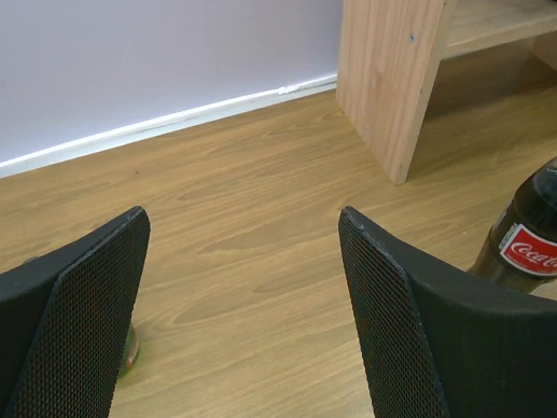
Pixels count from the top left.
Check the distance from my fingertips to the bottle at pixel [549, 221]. Roughly 11.0 inches
